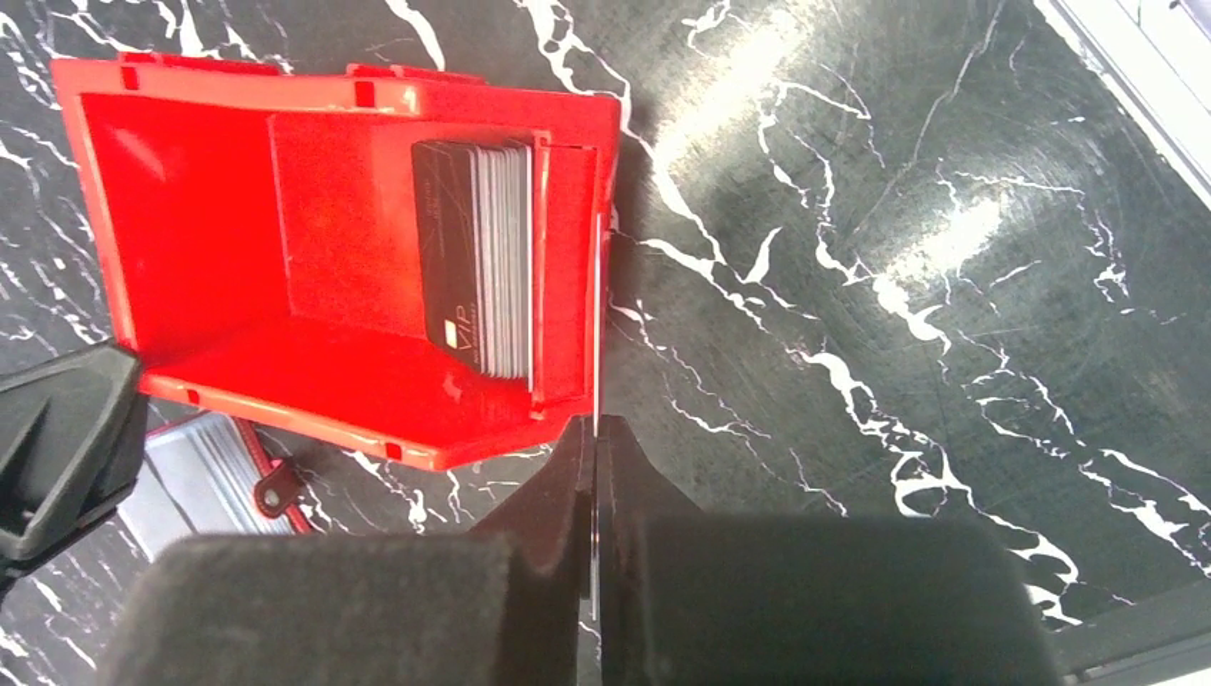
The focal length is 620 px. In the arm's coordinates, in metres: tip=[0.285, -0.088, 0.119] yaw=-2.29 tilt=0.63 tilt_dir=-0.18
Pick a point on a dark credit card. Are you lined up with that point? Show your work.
Dark credit card: pixel (443, 160)
Going straight down, the gripper lands at: (677, 307)
Offset right in the picture: about -0.086 m
Offset up in the picture: about 0.055 m
Picture right, in the arm's axes = (cos(yaw), sin(yaw)) = (cos(-2.29), sin(-2.29)) = (-0.659, -0.752)
Picture up, in the arm's axes = (-sin(yaw), cos(yaw)) = (0.752, -0.659)
Move = offset right * picture right + offset up * picture up = -0.086 * (-0.659, -0.752) + 0.055 * (0.752, -0.659) = (0.098, 0.028) m
Goal = tip + move = (0.285, -0.088) + (0.098, 0.028) = (0.383, -0.060) m
Distance to move = sqrt(0.098^2 + 0.028^2) = 0.102 m
Lined up (within 0.02 m)? 0.102 >= 0.02, so no
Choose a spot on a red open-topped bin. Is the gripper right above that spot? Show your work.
Red open-topped bin: pixel (246, 163)
Going straight down, the gripper lands at: (677, 307)
Offset right in the picture: about -0.186 m
Offset up in the picture: about 0.053 m
Picture right, in the arm's axes = (cos(yaw), sin(yaw)) = (cos(-2.29), sin(-2.29)) = (-0.659, -0.752)
Picture up, in the arm's axes = (-sin(yaw), cos(yaw)) = (0.752, -0.659)
Move = offset right * picture right + offset up * picture up = -0.186 * (-0.659, -0.752) + 0.053 * (0.752, -0.659) = (0.162, 0.105) m
Goal = tip + move = (0.285, -0.088) + (0.162, 0.105) = (0.447, 0.017) m
Distance to move = sqrt(0.162^2 + 0.105^2) = 0.193 m
Lined up (within 0.02 m)? 0.193 >= 0.02, so no
